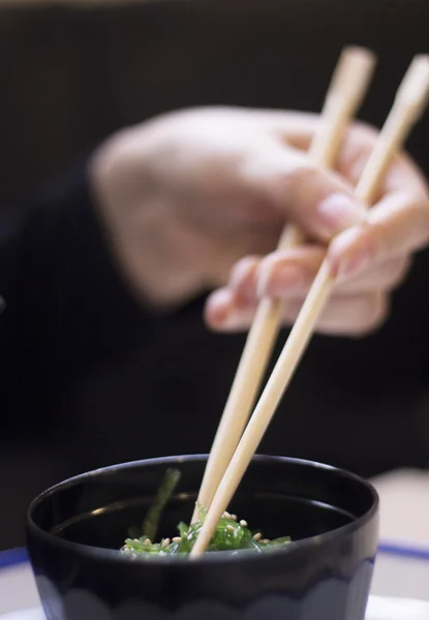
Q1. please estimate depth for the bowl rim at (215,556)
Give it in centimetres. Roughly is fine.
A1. Looks like 39 cm.

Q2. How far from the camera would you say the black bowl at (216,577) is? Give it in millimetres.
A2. The camera is 380 mm from the black bowl at (216,577).

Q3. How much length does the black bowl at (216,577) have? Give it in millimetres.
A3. Around 107 mm long.

